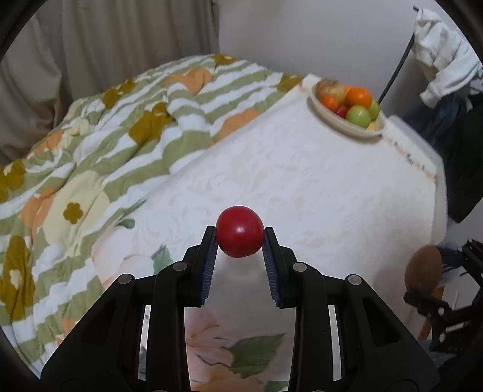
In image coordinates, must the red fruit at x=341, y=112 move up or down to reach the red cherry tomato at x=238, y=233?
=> Down
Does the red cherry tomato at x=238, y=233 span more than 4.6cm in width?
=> No
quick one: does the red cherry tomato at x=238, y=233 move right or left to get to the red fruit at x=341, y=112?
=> Right
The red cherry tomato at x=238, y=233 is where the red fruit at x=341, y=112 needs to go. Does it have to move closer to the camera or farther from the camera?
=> Closer
